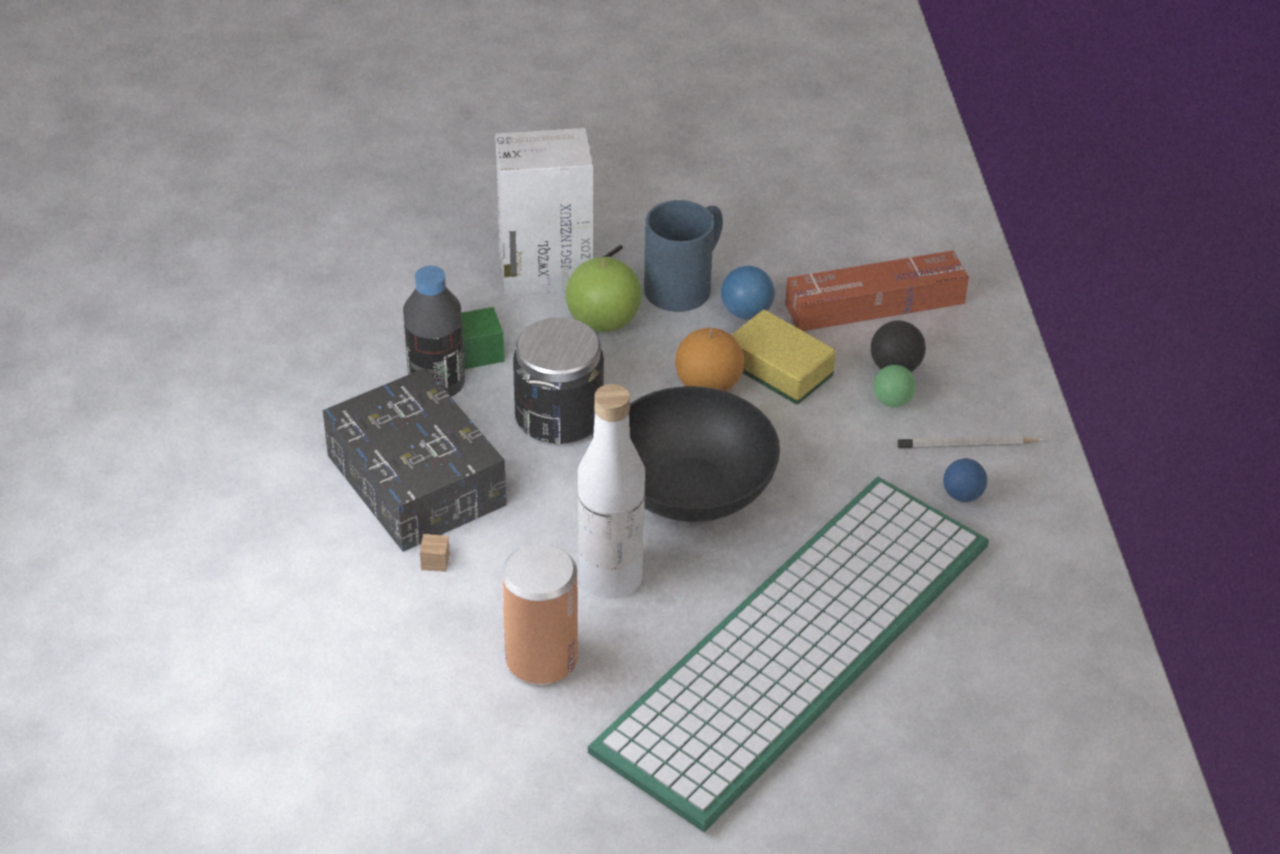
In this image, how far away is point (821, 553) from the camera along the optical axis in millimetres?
2118

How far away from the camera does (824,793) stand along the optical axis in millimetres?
1936

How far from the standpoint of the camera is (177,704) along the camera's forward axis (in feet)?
6.545

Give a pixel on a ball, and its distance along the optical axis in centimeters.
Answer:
(898, 345), 227.8 centimeters

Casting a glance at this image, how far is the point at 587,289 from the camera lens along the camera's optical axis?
2.311 m

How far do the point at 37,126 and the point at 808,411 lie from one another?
98.3cm

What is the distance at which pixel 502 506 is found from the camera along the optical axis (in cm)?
217.2

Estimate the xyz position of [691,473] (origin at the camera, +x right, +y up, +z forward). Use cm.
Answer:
(5.1, -4.6, 220.6)

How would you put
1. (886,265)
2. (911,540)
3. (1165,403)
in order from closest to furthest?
(911,540) → (886,265) → (1165,403)

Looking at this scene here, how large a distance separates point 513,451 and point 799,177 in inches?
21.32

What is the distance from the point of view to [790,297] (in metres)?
2.369

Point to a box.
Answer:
(876, 290)

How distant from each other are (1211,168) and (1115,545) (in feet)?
5.596

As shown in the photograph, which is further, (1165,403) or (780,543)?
(1165,403)

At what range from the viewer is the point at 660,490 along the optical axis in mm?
2189

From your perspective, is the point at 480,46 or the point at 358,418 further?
the point at 480,46

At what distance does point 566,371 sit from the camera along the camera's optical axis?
217.0cm

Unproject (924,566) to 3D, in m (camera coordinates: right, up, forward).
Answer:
(0.266, -0.131, 2.105)

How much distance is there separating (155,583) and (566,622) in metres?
0.409
